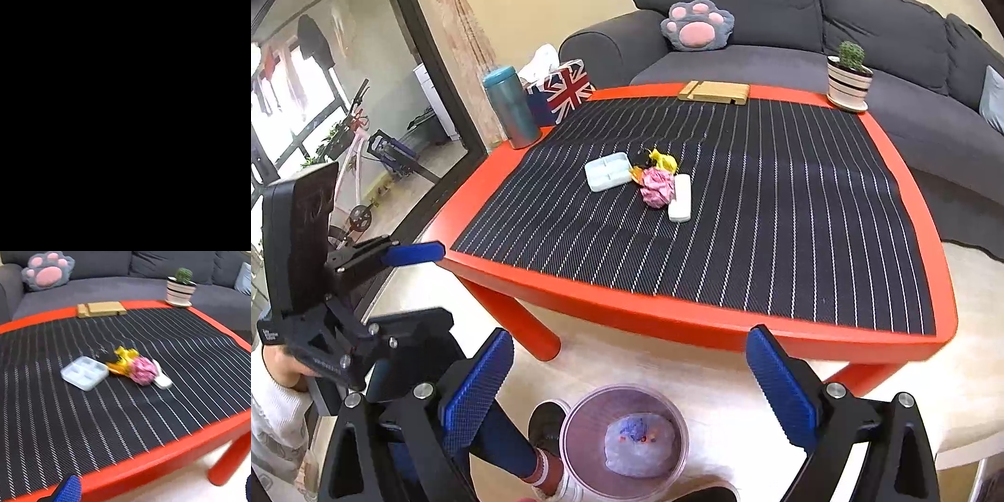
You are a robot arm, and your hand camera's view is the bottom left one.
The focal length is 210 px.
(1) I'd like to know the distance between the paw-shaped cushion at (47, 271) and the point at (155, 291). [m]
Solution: 0.558 meters.
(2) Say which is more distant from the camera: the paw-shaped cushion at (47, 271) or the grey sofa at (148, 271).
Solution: The grey sofa.
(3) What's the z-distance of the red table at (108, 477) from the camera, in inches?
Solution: 7.5 inches.
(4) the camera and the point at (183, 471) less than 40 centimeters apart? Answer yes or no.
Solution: No.
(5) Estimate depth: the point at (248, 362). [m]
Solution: 0.401 meters.
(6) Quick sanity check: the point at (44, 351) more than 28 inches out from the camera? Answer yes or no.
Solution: No.
